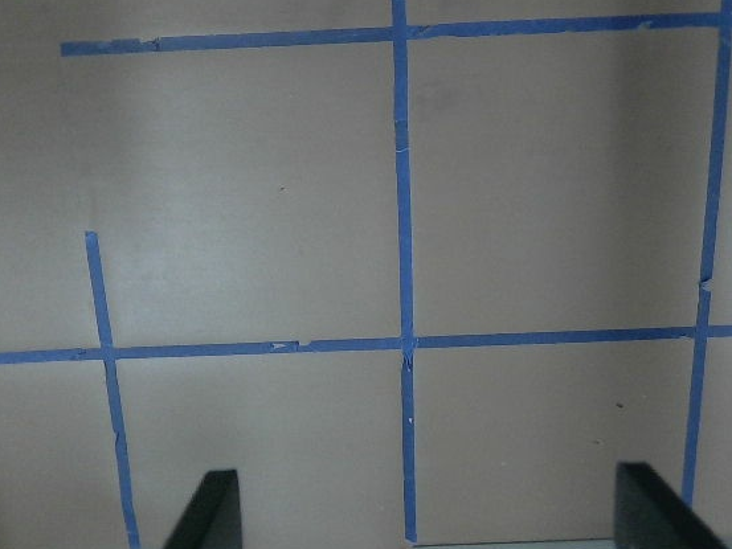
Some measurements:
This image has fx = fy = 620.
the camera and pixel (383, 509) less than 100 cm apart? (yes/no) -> Yes.
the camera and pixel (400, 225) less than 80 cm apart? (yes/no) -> Yes.
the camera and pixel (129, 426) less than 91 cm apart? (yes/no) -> Yes.
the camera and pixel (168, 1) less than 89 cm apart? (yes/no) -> Yes.
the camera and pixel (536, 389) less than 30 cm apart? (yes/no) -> No.
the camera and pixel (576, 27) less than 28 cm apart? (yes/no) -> No.
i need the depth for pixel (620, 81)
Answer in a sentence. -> Pixel (620, 81) has a depth from the camera of 44.8 cm.
